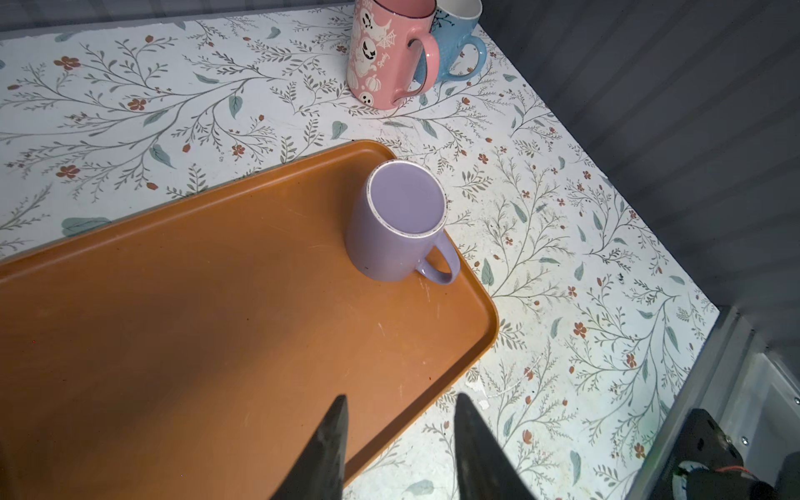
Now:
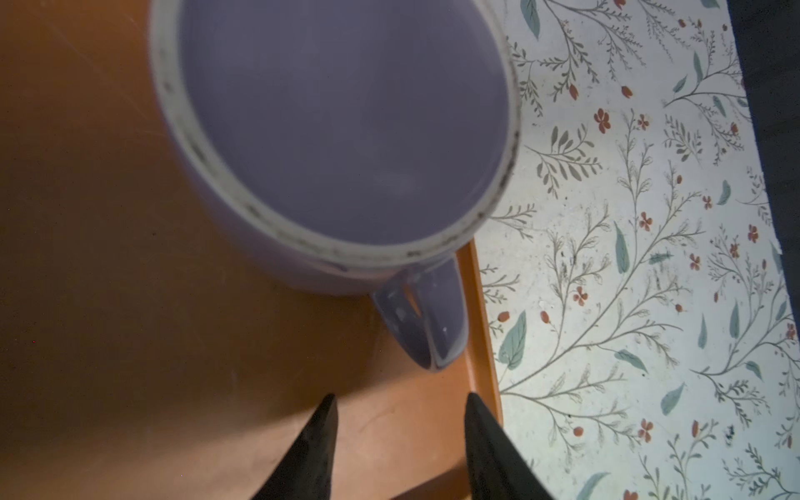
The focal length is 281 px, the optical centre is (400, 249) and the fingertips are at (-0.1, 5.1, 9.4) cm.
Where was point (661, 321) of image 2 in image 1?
[556, 237]
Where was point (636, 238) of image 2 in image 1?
[524, 204]
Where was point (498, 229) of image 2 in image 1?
[457, 227]
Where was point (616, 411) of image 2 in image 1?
[552, 287]
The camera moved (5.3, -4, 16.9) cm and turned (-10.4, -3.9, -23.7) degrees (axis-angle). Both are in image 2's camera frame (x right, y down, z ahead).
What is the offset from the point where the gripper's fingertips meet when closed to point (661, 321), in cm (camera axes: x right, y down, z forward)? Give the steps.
Same point in image 1: (556, 237)
Lens distortion: small
With the camera's turn undone = (556, 237) rotated by (10.4, 3.9, 23.7) degrees = (584, 256)
Parallax in x = 584 - 661 = -77 px
Pixels from centre = 584 - 400 = 184 px
Depth = (focal length * move right - pixels from centre * move ahead) / parallax = (281 * 5.3 - 184 * 16.9) / (-77) = (1489.3 - 3109.6) / (-77) = -1620.3 / (-77) = 21.0 cm
Right of the camera ~ 19.6 cm
Down from the camera ~ 5.0 cm
Offset = (right, down, depth) - fingertips = (19.6, 5.0, 21.0) - (-0.1, 5.1, 9.4) = (19.7, -0.1, 11.6) cm
Between the fingers? no
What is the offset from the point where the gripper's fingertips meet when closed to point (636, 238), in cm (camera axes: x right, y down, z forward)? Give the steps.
Same point in image 1: (524, 204)
Lens distortion: small
With the camera's turn undone = (524, 204) rotated by (10.4, 3.9, 23.7) degrees = (570, 211)
Parallax in x = 570 - 636 = -66 px
Pixels from centre = 570 - 400 = 170 px
Depth = (focal length * move right - pixels from centre * move ahead) / parallax = (281 * 5.3 - 170 * 16.9) / (-66) = (1489.3 - 2873) / (-66) = -1383.7 / (-66) = 21.0 cm
Right of the camera = (x - centre x) * depth / focal length = (636 - 400) * 21.0 / 281 = 17.6 cm
Down from the camera = (y - centre y) * depth / focal length = (238 - 249) * 21.0 / 281 = -0.8 cm
Offset = (right, down, depth) - fingertips = (17.6, -0.8, 21.0) - (-0.1, 5.1, 9.4) = (17.7, -5.9, 11.6) cm
Between the fingers? no
